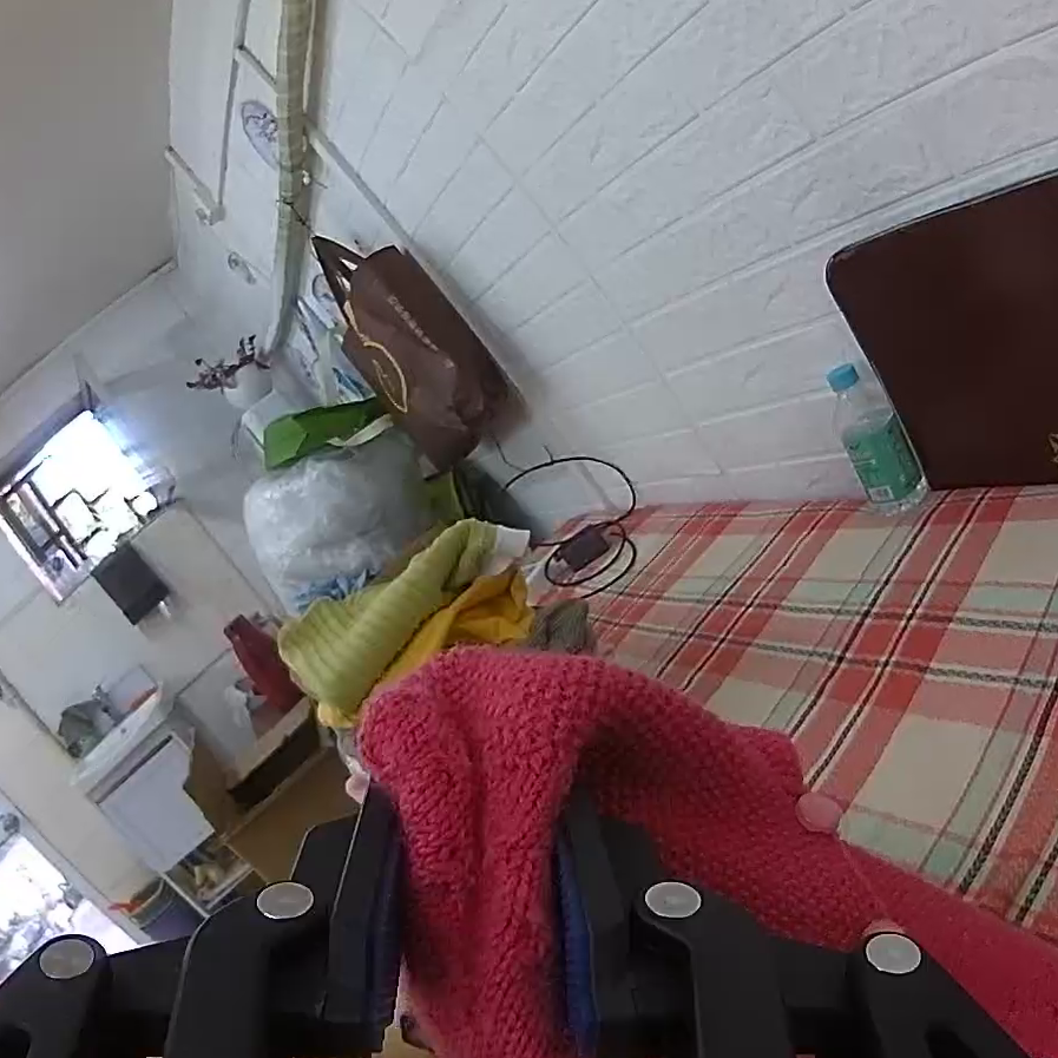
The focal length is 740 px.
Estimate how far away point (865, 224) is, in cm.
46.7
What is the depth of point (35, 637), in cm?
205.5
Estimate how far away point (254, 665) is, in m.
1.896
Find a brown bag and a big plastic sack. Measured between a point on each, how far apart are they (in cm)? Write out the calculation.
Brown bag: pixel (419, 354), depth: about 102.9 cm
Big plastic sack: pixel (328, 519), depth: about 130.7 cm
Gap in the image plane: about 28.8 cm
Depth gap = 130.7 - 102.9 = 27.8 cm
Distance = sqrt(gap in the image plane^2 + depth gap^2) = sqrt(28.8^2 + 27.8^2) = 40.0 cm
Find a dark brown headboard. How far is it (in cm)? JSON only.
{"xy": [1016, 307], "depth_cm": 38.9}
